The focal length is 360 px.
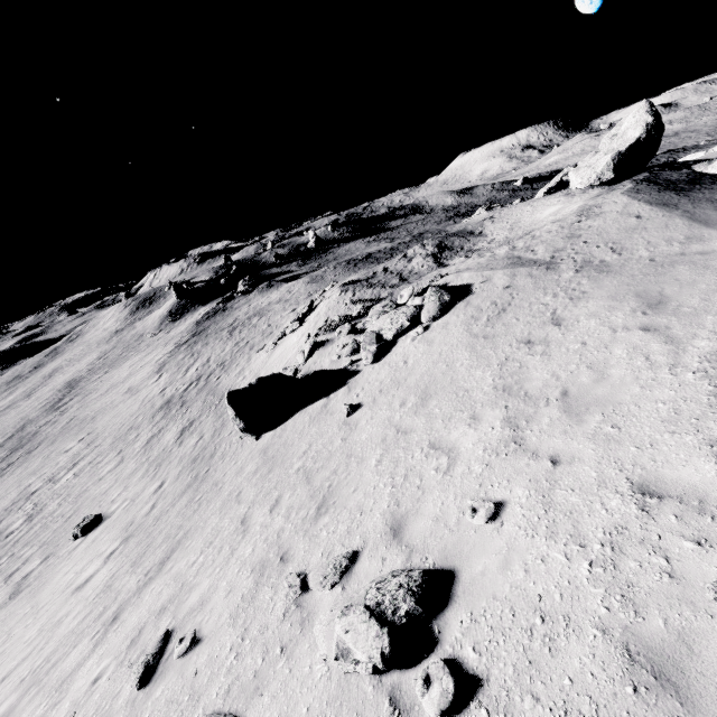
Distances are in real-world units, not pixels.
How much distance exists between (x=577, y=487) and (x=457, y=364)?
5909mm

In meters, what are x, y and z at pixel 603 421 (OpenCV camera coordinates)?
(4.31, 1.12, 6.32)

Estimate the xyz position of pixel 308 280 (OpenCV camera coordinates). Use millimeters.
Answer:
(-6584, -10282, 47344)

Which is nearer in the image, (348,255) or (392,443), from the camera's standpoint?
(392,443)

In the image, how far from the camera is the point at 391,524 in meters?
7.04

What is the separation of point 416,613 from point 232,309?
52532 millimetres

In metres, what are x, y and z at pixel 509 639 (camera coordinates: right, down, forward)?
(1.77, 3.31, 4.22)

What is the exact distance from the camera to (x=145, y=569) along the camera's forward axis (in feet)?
37.4

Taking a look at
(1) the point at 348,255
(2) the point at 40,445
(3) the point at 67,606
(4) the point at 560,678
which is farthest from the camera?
(1) the point at 348,255

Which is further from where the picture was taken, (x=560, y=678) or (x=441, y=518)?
(x=441, y=518)

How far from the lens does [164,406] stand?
28406 mm

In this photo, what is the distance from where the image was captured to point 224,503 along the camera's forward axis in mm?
12219

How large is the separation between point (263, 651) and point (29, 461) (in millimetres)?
37584

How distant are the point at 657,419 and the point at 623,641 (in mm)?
3579

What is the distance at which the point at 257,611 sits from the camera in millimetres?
7016

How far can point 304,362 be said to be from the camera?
1816 cm

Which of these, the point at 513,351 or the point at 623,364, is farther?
the point at 513,351

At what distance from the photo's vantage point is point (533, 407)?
7.59 metres

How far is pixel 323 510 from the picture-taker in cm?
873

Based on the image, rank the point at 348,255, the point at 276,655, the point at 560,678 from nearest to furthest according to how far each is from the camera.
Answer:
the point at 560,678 → the point at 276,655 → the point at 348,255

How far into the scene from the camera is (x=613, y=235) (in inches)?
486

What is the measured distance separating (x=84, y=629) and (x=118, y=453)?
662 inches

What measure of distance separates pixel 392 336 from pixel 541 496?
9.90 meters
